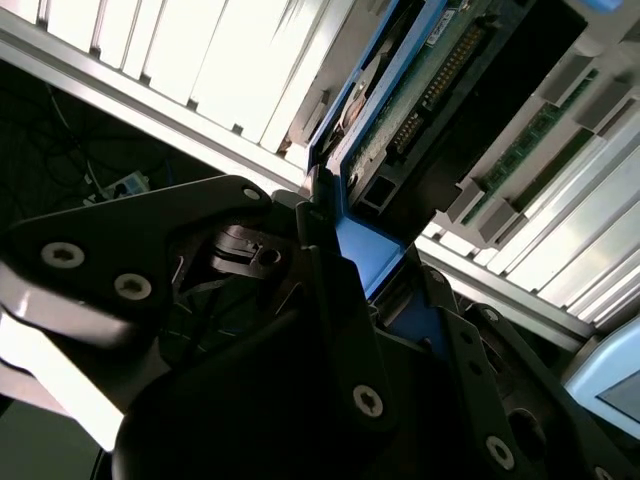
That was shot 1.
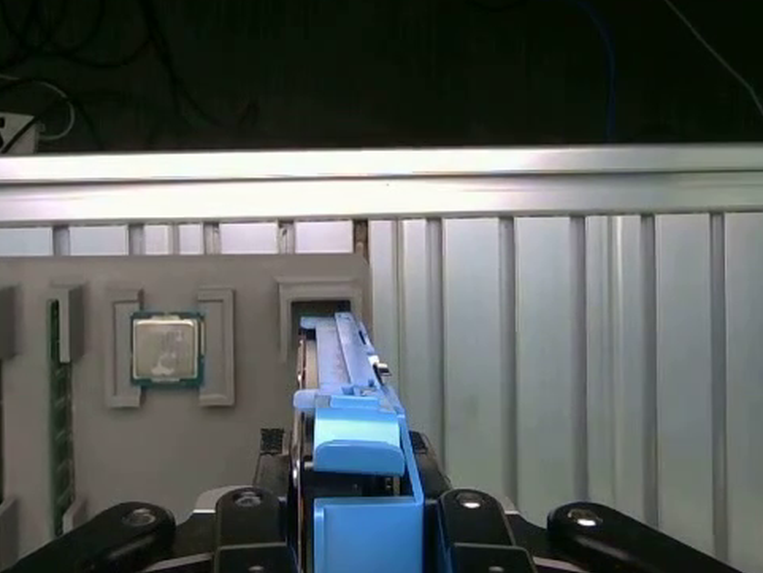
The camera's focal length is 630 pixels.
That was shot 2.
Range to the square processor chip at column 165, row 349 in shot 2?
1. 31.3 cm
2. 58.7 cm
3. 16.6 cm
1
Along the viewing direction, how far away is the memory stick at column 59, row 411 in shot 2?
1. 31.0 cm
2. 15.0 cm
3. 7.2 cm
1
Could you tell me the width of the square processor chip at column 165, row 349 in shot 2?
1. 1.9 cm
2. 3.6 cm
2
